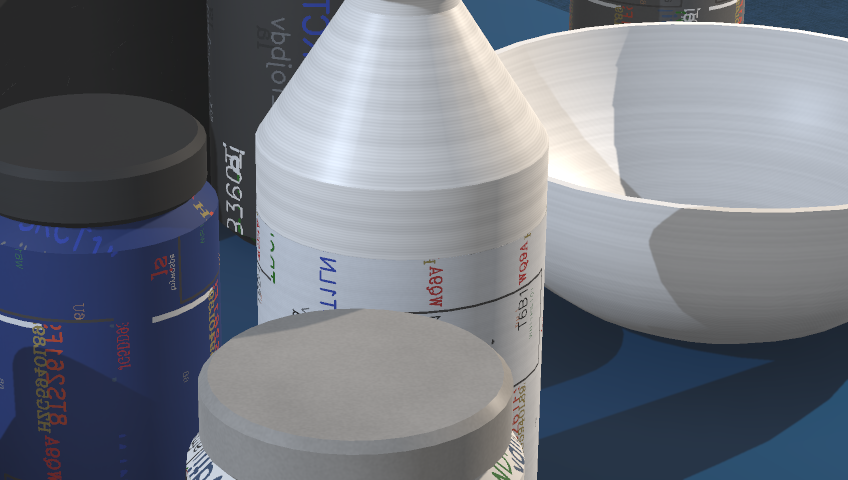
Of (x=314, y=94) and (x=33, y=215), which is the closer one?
(x=314, y=94)

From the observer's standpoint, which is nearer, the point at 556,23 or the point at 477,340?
the point at 477,340

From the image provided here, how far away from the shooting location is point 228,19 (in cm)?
73.5

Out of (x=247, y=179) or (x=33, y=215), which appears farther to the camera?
(x=247, y=179)

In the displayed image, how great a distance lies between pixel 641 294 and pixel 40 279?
0.185 metres

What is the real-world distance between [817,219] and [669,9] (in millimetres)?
211

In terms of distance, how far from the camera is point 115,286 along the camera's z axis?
0.565m

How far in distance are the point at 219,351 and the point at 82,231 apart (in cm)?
10.0

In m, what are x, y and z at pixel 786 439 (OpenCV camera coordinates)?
(0.103, 0.057, 0.645)

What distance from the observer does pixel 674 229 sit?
0.638 m

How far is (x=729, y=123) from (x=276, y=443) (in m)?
0.383

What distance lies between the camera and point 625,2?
832mm

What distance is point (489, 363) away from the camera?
471 mm

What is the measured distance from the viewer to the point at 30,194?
0.558m

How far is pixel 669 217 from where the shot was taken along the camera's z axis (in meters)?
0.636

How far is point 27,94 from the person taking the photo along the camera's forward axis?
2.367 feet

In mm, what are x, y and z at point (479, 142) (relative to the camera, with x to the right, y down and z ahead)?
(12, -22, 508)
